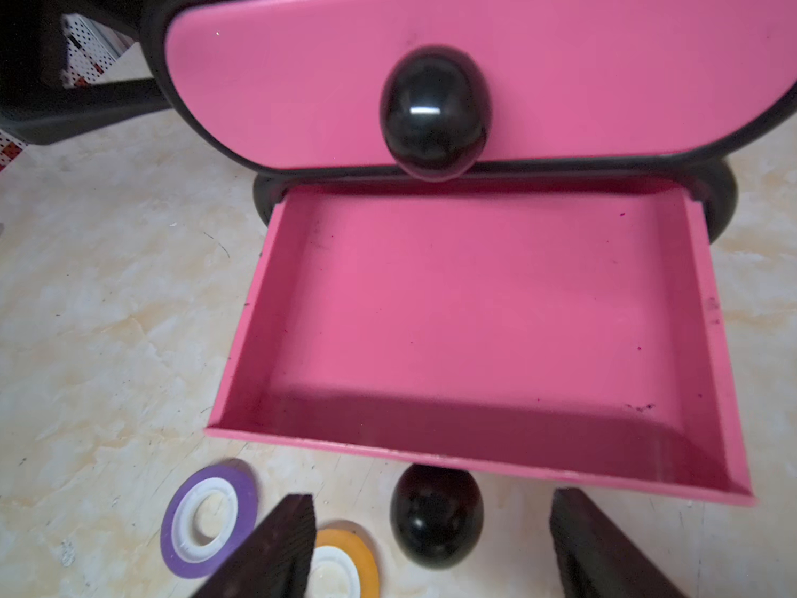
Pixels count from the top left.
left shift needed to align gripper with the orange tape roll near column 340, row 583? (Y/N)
Y
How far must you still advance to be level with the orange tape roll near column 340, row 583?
About 4.6 centimeters
